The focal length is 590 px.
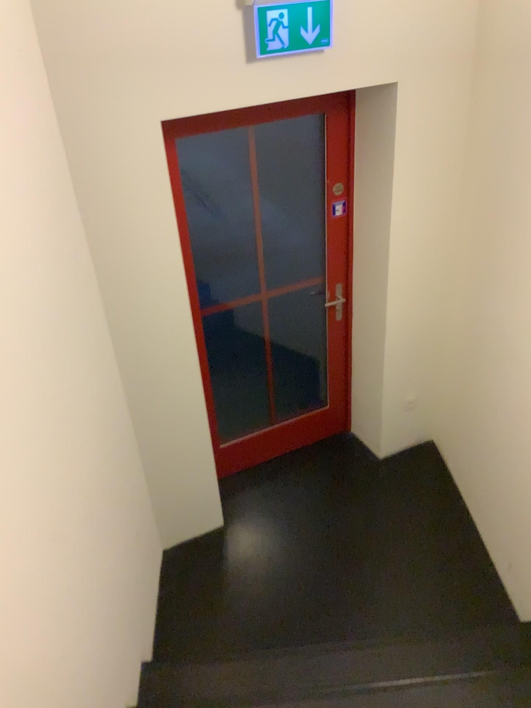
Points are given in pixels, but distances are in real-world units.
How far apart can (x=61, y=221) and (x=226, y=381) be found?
2.66m

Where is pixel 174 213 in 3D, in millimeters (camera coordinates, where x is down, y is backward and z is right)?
(-537, -2393, -363)

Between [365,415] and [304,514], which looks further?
[365,415]

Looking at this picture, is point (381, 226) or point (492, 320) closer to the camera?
point (492, 320)

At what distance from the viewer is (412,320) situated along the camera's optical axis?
3.20 meters

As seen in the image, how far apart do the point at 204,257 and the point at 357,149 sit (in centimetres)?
168

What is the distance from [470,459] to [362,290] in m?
1.04

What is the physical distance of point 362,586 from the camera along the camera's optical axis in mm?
2855

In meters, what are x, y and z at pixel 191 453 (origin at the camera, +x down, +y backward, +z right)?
(0.52, -2.89, -0.36)

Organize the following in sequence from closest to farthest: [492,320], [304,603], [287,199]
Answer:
[492,320], [304,603], [287,199]

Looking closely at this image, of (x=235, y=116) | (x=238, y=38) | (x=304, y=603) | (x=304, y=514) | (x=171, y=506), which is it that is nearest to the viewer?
(x=238, y=38)

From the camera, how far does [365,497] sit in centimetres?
335

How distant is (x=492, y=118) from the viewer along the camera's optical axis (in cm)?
239

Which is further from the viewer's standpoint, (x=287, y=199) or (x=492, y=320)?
(x=287, y=199)

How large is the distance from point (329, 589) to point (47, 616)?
1696 millimetres

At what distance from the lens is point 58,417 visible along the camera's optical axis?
170 centimetres

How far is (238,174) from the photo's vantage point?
4172 mm

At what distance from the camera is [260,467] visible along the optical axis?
3596 millimetres

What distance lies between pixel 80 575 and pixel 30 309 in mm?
800

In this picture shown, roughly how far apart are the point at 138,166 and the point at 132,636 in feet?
5.97

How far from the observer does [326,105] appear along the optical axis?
268 cm

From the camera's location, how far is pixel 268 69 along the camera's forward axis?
2191 mm

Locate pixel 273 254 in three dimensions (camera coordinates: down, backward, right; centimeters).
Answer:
(-63, -406, 6)
